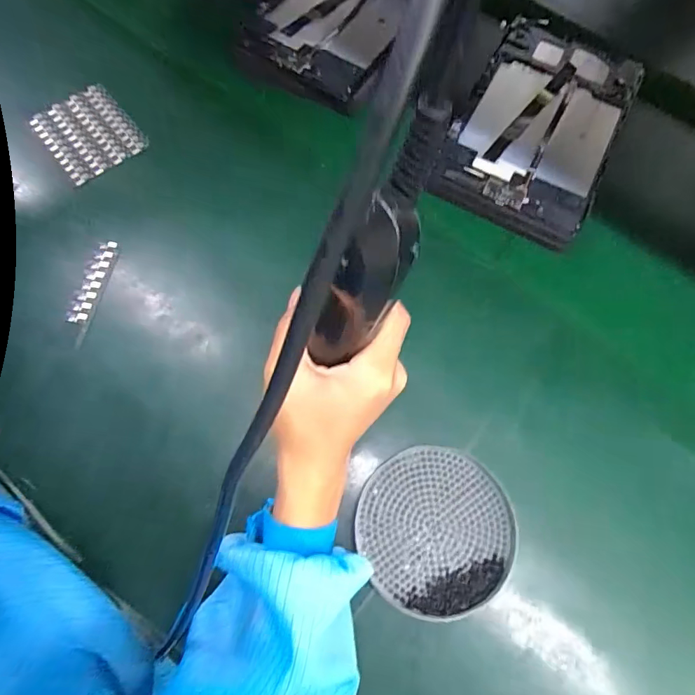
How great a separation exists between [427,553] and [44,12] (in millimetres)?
695

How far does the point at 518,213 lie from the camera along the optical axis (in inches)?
15.81

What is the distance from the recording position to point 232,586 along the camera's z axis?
0.959ft

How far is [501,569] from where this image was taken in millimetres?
318

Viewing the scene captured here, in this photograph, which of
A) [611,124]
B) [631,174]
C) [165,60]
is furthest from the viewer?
[631,174]

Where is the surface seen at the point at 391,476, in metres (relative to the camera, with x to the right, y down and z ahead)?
(0.034, 0.097, 0.338)

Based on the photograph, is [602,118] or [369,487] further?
[602,118]

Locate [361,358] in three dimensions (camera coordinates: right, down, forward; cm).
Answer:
(0.8, 0.6, 23.4)

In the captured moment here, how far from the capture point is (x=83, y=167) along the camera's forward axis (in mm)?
414

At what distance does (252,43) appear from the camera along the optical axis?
453mm

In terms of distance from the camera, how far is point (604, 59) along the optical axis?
462mm

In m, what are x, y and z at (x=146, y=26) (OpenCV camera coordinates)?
(-0.218, -0.347, 0.483)

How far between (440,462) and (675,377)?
236 millimetres

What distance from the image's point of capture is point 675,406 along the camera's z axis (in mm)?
398

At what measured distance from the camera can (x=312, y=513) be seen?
0.845 ft

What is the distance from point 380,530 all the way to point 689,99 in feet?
1.857

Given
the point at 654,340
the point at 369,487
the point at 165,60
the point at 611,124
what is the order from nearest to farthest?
1. the point at 369,487
2. the point at 654,340
3. the point at 611,124
4. the point at 165,60

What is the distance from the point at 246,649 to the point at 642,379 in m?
0.383

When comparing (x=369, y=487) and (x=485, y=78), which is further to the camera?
(x=485, y=78)

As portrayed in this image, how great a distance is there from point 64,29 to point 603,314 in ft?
2.158

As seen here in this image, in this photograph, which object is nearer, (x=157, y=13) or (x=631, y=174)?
(x=157, y=13)

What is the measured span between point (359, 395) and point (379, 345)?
28mm

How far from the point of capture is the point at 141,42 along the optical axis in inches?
19.26
